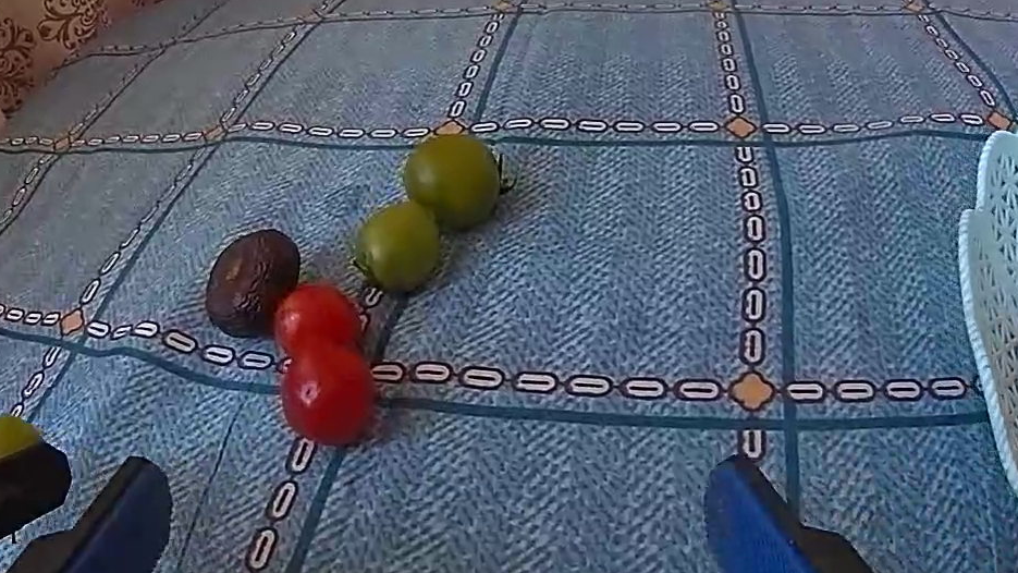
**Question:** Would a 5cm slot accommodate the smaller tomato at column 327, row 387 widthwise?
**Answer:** Yes.

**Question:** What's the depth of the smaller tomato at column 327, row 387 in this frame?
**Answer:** 18.3cm.

